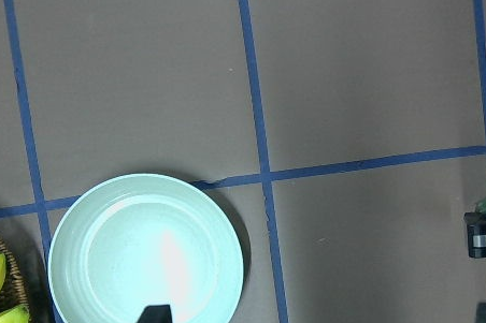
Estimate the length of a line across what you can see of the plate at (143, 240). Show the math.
True size ≈ 19.3 cm
Opposite edges: (49, 264), (242, 270)
Size in the image = √((242 - 49)² + (270 - 264)²) = 193 px
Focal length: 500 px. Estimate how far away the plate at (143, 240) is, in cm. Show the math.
Distance from the camera = focal length × true size / size in the image = 500 × 19.3 / 193 = 50.0 cm
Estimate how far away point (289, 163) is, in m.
0.523
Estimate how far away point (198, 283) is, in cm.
52.3
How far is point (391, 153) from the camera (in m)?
0.524
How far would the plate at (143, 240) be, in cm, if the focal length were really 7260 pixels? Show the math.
Distance from the camera = focal length × true size / size in the image = 7260 × 19.3 / 193 = 726.0 cm
